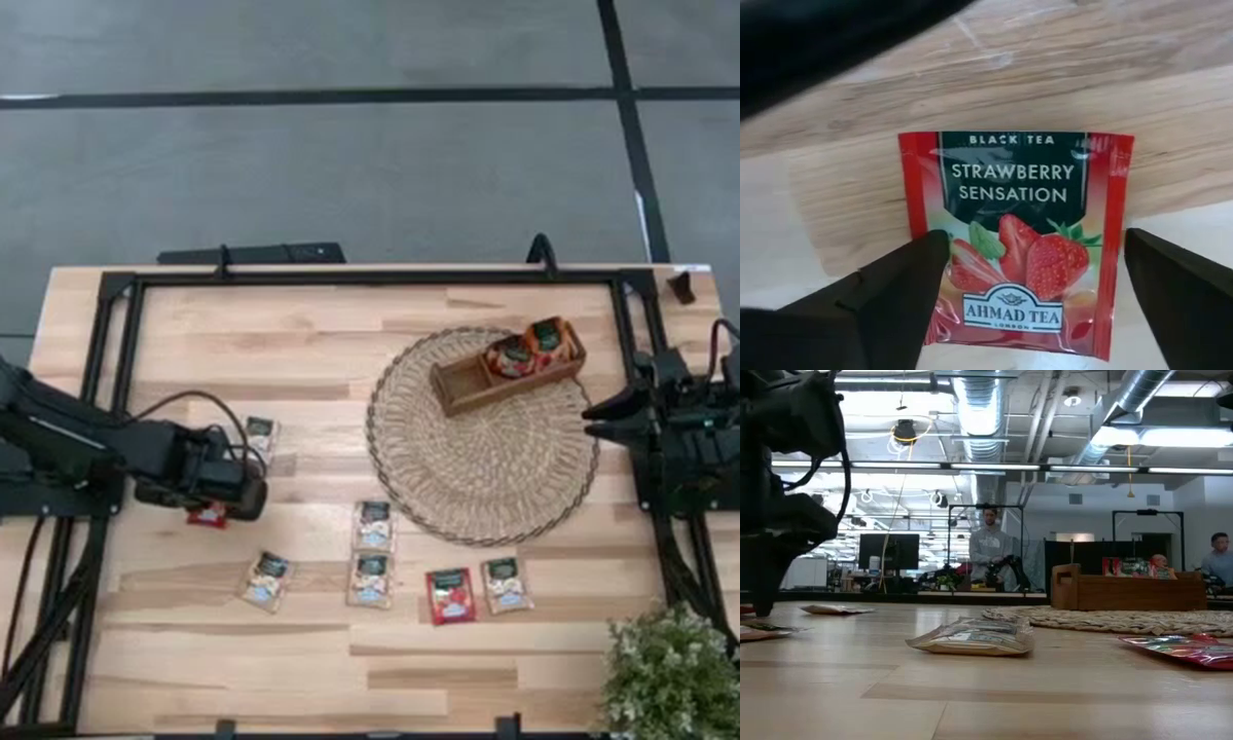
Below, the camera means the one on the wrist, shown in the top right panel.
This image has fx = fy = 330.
> Before grasping the red strawberry sachet located at 1018,236, what lateral and vertical alignment move is needed, in cm?
left: 0.6 cm / up: 1.0 cm
> Give me the depth of the red strawberry sachet located at 1018,236. Give it in cm.
9.4 cm
